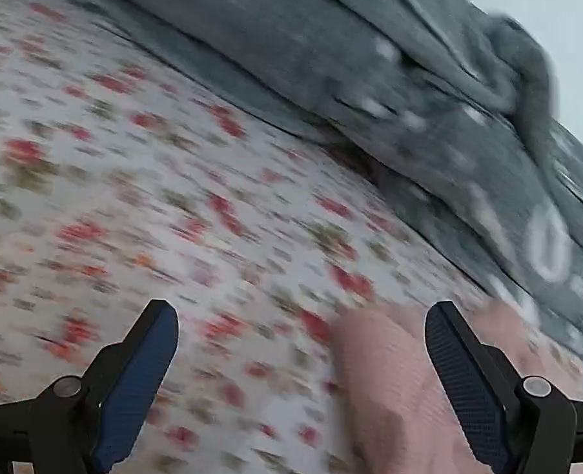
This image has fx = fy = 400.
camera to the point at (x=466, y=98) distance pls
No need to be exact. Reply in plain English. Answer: The range from the camera to the point at (x=466, y=98) is 34cm.
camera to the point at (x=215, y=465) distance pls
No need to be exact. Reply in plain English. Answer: The range from the camera to the point at (x=215, y=465) is 12cm.
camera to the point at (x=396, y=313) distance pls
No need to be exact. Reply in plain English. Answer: The range from the camera to the point at (x=396, y=313) is 27cm.
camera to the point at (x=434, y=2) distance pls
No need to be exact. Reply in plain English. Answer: The range from the camera to the point at (x=434, y=2) is 31cm.
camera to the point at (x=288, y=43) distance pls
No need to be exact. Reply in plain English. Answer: The range from the camera to the point at (x=288, y=43) is 29cm.
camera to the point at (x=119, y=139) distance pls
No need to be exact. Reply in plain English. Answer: The range from the camera to the point at (x=119, y=139) is 21cm.
